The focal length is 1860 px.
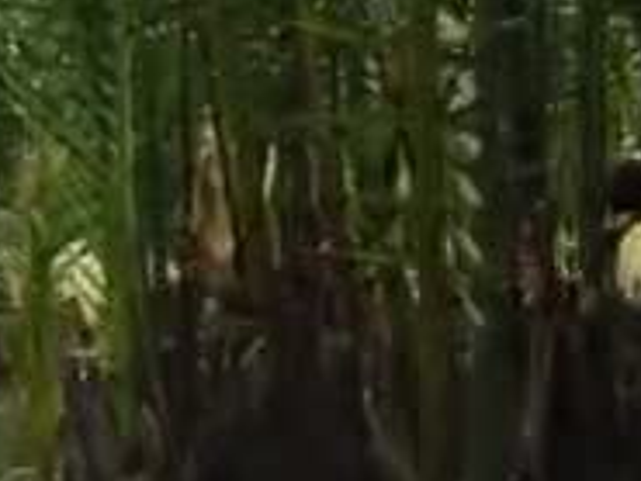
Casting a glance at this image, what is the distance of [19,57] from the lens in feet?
14.4

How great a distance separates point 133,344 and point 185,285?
1.05 feet

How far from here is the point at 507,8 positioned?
9.10 feet

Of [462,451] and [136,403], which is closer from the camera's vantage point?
[462,451]

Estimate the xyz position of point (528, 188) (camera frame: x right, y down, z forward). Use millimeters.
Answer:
(360, -90, 3204)

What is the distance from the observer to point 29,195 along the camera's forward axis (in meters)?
5.05

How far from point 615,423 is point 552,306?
0.98 feet

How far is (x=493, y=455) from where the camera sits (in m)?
2.56

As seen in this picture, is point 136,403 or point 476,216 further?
point 136,403

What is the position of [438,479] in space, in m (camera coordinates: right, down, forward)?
(0.17, 0.34, 2.61)

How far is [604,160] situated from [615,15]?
18.1 inches

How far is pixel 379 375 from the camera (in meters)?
4.59

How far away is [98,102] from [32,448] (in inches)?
38.2

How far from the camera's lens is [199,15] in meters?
4.20

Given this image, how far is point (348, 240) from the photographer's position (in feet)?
17.3

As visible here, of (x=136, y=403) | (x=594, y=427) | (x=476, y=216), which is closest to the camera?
(x=476, y=216)

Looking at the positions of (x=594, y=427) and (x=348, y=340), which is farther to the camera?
(x=348, y=340)

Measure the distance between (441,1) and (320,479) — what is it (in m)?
2.51

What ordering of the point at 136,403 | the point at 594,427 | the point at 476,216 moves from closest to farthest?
the point at 476,216 < the point at 594,427 < the point at 136,403

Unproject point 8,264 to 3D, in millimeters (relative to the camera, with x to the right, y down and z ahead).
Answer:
(-1206, 94, 7243)

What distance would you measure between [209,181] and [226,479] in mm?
845

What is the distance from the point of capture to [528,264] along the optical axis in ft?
12.6

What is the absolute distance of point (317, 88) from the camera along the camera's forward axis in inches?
204
